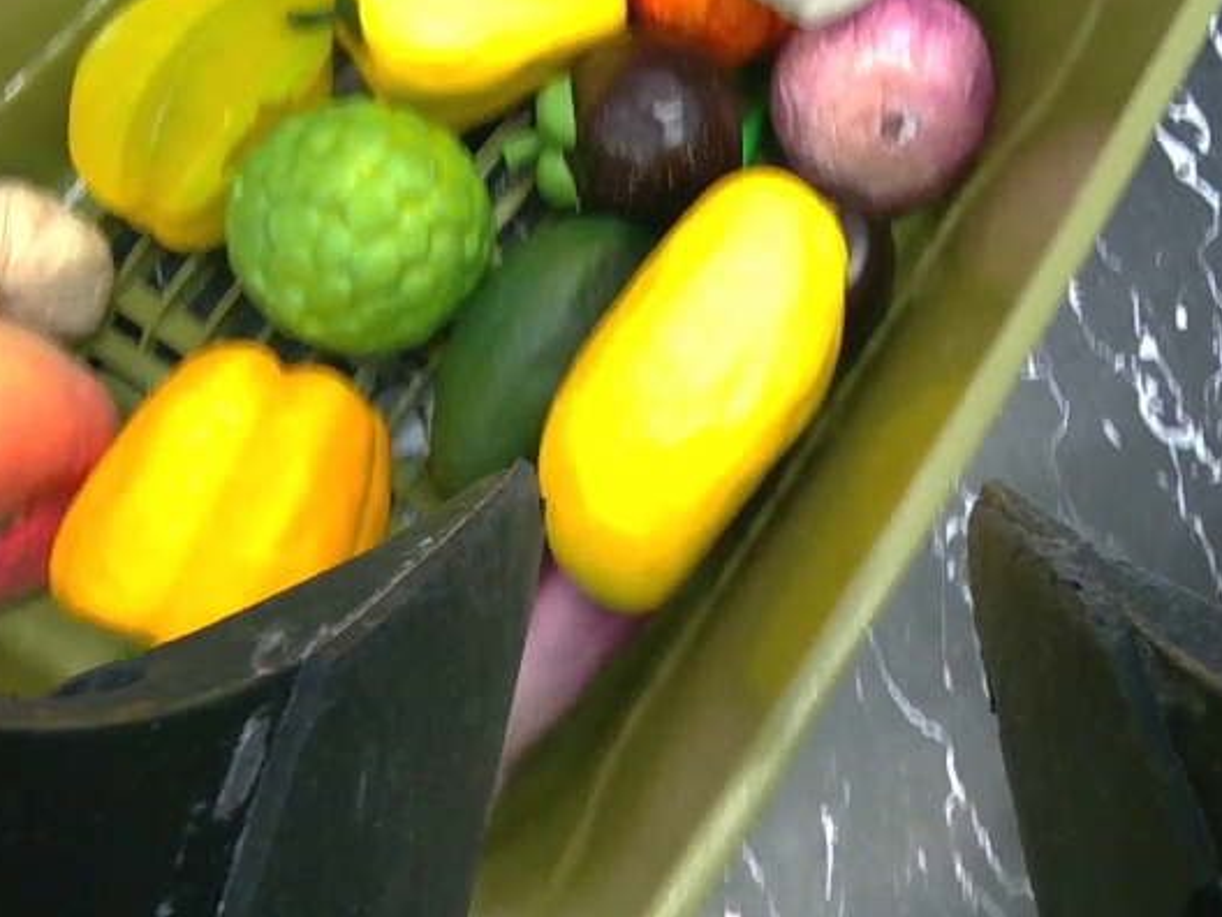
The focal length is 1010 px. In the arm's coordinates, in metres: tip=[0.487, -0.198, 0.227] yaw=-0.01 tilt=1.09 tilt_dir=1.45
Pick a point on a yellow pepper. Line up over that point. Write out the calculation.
Yellow pepper: at (230, 501)
Spot straight below the gripper: (670, 531)
Offset right in the picture ≈ -0.110 m
Offset up in the picture ≈ 0.007 m
Picture right, in the arm's axes = (cos(yaw), sin(yaw)) = (cos(-0.01), sin(-0.01)) = (1.000, -0.010)
Picture up, in the arm's axes = (-sin(yaw), cos(yaw)) = (0.010, 1.000)
Move = offset right × picture right + offset up × picture up = -0.110 × (1.000, -0.010) + 0.007 × (0.010, 1.000) = (-0.110, 0.008) m
Goal = tip + move = (0.487, -0.198) + (-0.110, 0.008) = (0.377, -0.190) m
Distance to move = √((-0.110)² + 0.008²) = 0.110 m
Lined up to begin with (within 0.02 m)? 0.110 ≥ 0.02, so no
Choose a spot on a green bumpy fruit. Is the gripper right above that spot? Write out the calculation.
Green bumpy fruit: at (359, 207)
Spot straight below the gripper: (670, 531)
Offset right in the picture ≈ -0.084 m
Offset up in the picture ≈ 0.085 m
Picture right, in the arm's axes = (cos(yaw), sin(yaw)) = (cos(-0.01), sin(-0.01)) = (1.000, -0.010)
Picture up, in the arm's axes = (-sin(yaw), cos(yaw)) = (0.010, 1.000)
Move = offset right × picture right + offset up × picture up = -0.084 × (1.000, -0.010) + 0.085 × (0.010, 1.000) = (-0.083, 0.086) m
Goal = tip + move = (0.487, -0.198) + (-0.083, 0.086) = (0.404, -0.112) m
Distance to move = √((-0.083)² + 0.086²) = 0.120 m
Lined up (within 0.02 m)? 0.120 ≥ 0.02, so no
